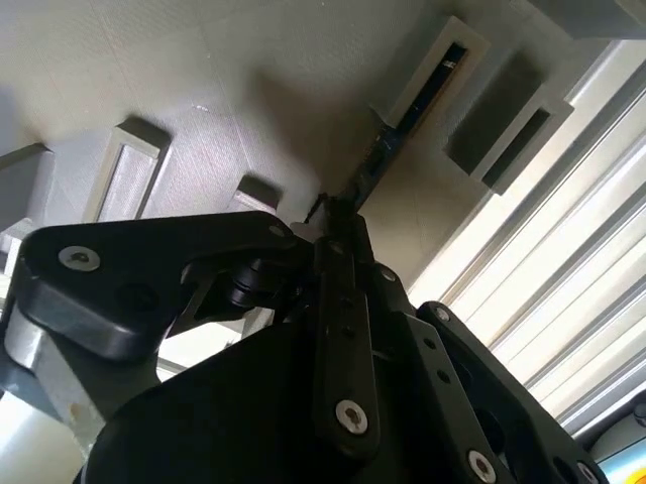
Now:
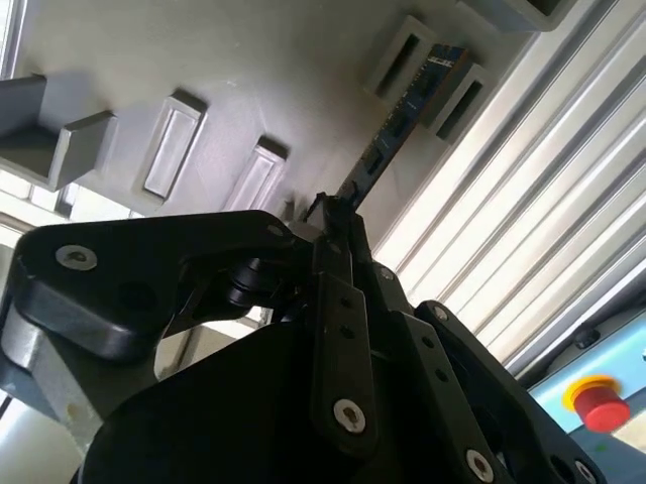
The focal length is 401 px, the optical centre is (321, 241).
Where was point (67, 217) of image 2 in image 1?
[1, 270]
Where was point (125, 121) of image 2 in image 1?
[63, 157]
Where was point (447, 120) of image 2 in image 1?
[495, 160]
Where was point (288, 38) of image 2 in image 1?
[278, 48]
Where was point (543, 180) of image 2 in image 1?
[607, 229]
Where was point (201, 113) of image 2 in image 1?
[161, 149]
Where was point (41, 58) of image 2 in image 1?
out of view
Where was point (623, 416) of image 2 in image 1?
out of view
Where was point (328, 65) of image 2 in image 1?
[333, 84]
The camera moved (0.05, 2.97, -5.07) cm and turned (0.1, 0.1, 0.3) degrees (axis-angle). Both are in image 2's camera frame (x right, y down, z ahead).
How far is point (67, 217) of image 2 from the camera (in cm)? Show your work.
Same point in image 1: (1, 270)
Lens distortion: small
Corrected for the turn = (1, 270) rotated by (-0.1, -0.1, -0.3) degrees = (0, 272)
Parallax in x = 0 - 67 = -67 px
Pixels from centre = 0 - 321 = -321 px
Depth = (focal length * move right - pixels from centre * move ahead) / parallax = (401 * 0.05 - (-321) * (-5.07)) / (-67) = (20.05 - 1627.47) / (-67) = -1607.42 / (-67) = 24.0 cm
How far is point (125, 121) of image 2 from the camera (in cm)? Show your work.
Same point in image 1: (63, 157)
Lens distortion: small
Corrected for the turn = (63, 157) rotated by (-0.1, -0.1, -0.3) degrees = (62, 159)
Parallax in x = 62 - 125 = -63 px
Pixels from centre = 62 - 321 = -259 px
Depth = (focal length * move right - pixels from centre * move ahead) / parallax = (401 * 0.05 - (-259) * (-5.07)) / (-63) = (20.05 - 1313.13) / (-63) = -1293.08 / (-63) = 20.5 cm
